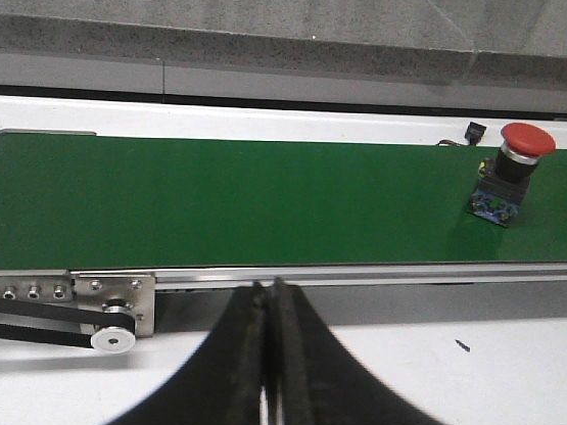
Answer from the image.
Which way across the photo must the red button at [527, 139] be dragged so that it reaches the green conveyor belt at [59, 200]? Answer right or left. Left.
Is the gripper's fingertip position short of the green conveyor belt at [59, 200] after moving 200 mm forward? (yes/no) Yes.
